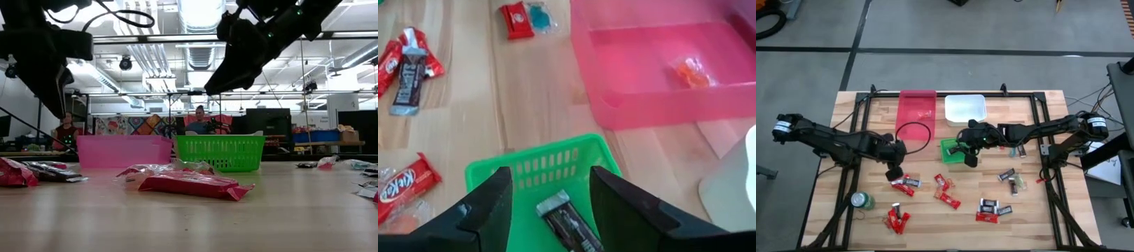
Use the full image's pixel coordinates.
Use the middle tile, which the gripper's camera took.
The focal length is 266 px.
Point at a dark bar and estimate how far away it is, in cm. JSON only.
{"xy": [573, 233], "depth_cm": 21.9}
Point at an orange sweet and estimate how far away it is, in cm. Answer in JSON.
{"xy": [689, 70], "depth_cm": 31.7}
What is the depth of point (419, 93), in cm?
30.6
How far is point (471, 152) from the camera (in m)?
0.272
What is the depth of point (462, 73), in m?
0.331
